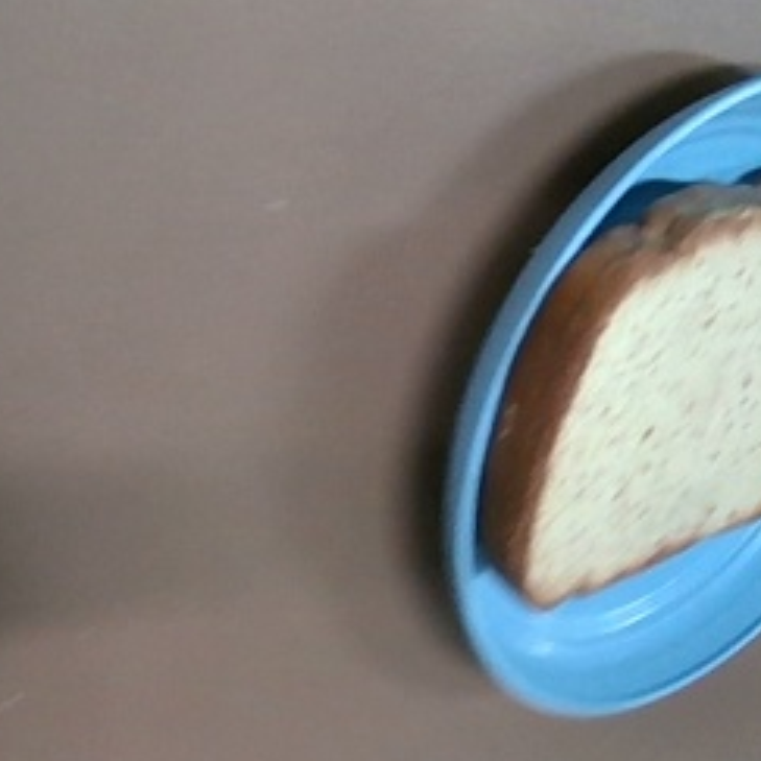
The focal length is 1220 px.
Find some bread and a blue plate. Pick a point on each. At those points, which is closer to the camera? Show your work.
Bread: pixel (662, 386), depth ≈ 31.0 cm
Blue plate: pixel (618, 649), depth ≈ 40.2 cm
Depths: 31.0 < 40.2
Answer: bread
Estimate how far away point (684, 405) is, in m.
0.32
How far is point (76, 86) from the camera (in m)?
0.24
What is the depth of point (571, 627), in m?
0.39
